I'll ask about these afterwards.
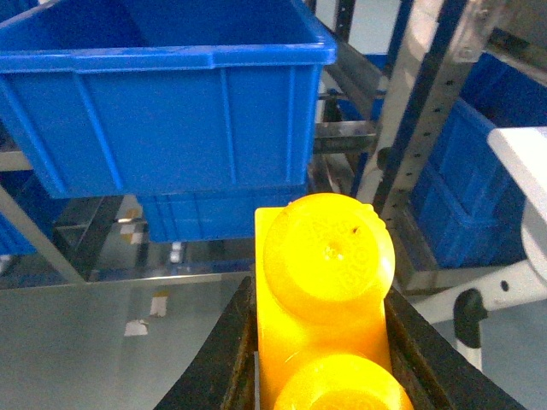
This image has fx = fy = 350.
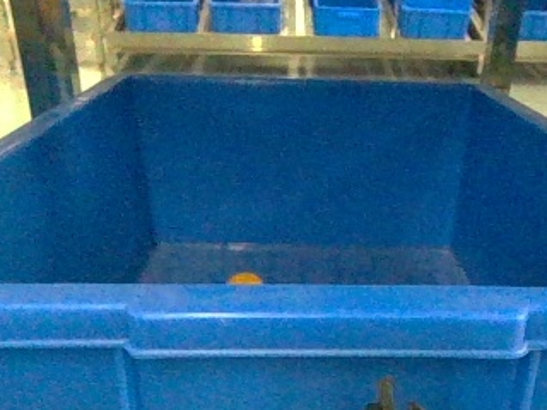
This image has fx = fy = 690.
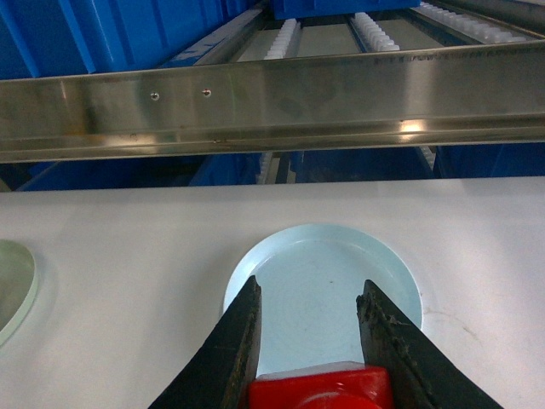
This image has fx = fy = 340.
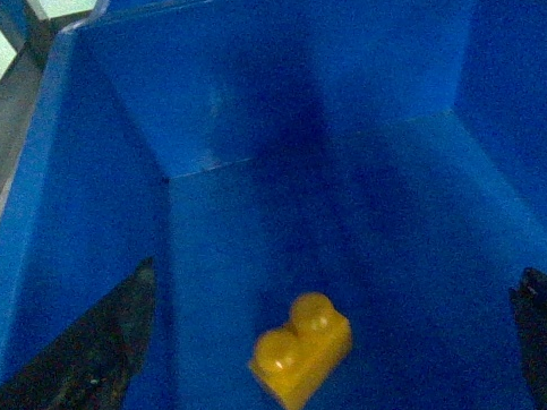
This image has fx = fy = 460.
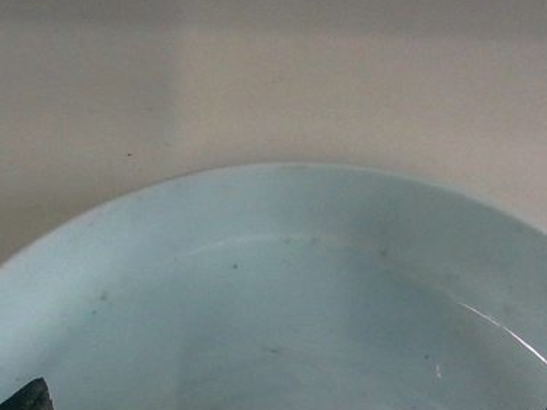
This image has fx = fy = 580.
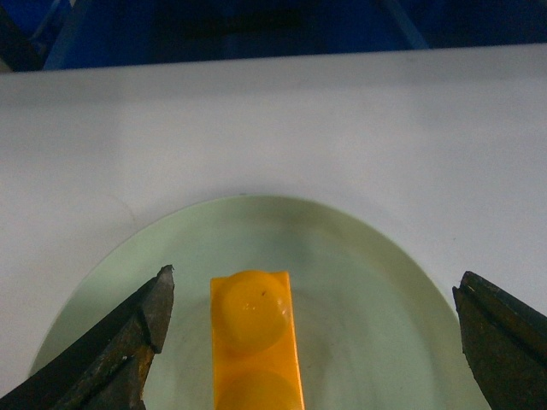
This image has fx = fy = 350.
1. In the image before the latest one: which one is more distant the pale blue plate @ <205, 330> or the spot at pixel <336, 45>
the spot at pixel <336, 45>
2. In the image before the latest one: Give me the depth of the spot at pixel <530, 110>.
approx. 17.7 centimeters
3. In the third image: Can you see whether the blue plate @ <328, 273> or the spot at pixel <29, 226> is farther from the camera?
the spot at pixel <29, 226>
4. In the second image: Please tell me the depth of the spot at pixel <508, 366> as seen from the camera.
approx. 21.7 centimeters
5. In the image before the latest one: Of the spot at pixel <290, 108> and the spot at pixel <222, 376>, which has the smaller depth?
the spot at pixel <222, 376>
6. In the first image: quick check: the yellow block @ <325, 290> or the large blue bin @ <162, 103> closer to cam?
the yellow block
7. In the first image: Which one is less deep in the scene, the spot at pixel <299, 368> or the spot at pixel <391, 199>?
the spot at pixel <299, 368>
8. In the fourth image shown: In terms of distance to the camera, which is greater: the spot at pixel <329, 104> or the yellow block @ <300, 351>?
the spot at pixel <329, 104>
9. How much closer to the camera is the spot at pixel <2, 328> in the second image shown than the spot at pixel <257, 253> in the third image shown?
16.1 centimeters
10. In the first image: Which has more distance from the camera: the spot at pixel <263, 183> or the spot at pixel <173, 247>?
the spot at pixel <173, 247>
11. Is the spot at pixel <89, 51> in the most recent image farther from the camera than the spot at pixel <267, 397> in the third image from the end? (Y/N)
Y
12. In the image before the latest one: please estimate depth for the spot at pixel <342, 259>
approx. 14.3 centimeters
